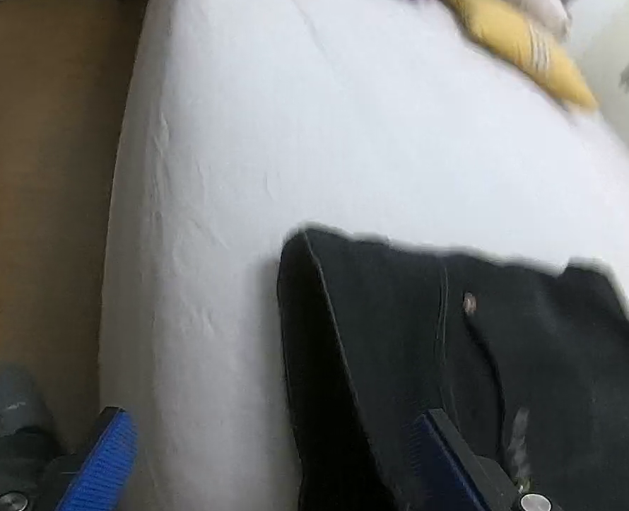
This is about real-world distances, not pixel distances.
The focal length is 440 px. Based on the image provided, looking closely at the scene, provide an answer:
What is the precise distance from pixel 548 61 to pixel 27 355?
1388 mm

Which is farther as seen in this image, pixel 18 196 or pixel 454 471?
pixel 18 196

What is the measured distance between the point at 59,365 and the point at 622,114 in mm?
3254

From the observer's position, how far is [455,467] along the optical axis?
3.11 inches

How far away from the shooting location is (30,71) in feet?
3.466

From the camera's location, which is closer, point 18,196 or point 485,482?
point 485,482

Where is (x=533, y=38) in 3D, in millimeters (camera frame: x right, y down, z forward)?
(597, -599, 974)

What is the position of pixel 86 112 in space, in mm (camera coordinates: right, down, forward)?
(-623, -417, 1060)

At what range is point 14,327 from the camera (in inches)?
27.12

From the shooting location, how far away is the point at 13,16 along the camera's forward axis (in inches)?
45.57

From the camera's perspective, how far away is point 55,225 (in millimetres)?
848

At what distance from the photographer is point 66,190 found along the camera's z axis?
906 millimetres

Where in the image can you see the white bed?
(300,141)

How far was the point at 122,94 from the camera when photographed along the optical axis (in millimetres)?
1153

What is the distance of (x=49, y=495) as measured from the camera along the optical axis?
0.063 metres

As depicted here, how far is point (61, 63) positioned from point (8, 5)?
0.533m

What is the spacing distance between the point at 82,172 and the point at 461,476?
3.568 ft
